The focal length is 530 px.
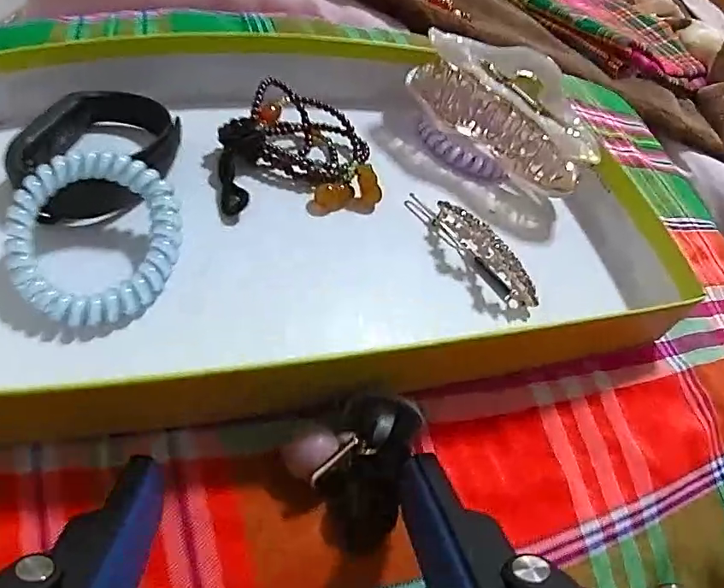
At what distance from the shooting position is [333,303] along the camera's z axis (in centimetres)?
16.3

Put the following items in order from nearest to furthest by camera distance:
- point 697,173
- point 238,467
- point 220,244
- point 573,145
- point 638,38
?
point 238,467
point 220,244
point 573,145
point 697,173
point 638,38

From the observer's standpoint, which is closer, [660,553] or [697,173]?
[660,553]

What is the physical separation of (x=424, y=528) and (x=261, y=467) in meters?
0.049

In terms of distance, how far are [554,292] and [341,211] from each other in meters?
0.089

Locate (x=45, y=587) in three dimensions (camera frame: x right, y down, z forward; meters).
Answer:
(-0.047, 0.045, 0.061)

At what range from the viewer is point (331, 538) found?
12.2 centimetres

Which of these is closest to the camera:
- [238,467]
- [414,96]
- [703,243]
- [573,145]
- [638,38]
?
[238,467]

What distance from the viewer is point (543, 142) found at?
20.2 centimetres

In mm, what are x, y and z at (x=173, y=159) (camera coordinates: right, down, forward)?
(-67, -50, 178)

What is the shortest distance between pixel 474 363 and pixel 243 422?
2.59 inches

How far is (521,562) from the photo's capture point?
0.257 ft

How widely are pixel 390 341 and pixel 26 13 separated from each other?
447 mm

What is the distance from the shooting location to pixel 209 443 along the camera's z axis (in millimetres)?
127

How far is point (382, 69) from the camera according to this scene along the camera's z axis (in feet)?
0.757

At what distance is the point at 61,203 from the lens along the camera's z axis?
14.4 centimetres

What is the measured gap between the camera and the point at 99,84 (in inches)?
7.23

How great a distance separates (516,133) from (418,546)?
168 millimetres

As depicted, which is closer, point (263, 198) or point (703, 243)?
point (263, 198)

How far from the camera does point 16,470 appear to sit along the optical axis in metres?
0.105

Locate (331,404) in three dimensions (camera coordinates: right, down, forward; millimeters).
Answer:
(-8, 29, 136)

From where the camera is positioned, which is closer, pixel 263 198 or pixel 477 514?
pixel 477 514

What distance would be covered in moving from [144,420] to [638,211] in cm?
21.5
